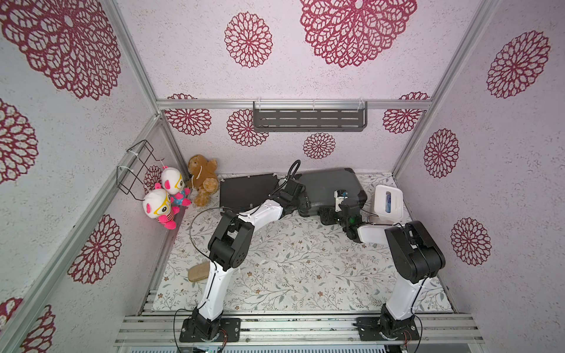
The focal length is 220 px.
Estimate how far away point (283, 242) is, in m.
0.976
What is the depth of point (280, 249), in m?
0.955
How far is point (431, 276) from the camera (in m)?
0.532
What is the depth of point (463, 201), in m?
0.825
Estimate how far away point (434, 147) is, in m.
0.975
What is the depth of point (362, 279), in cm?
87.4
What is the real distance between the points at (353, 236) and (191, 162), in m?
0.882
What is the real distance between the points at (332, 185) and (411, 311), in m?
0.595
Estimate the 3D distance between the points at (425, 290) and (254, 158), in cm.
97.4
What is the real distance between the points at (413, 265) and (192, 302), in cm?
75.0
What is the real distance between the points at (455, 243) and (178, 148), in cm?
131.2
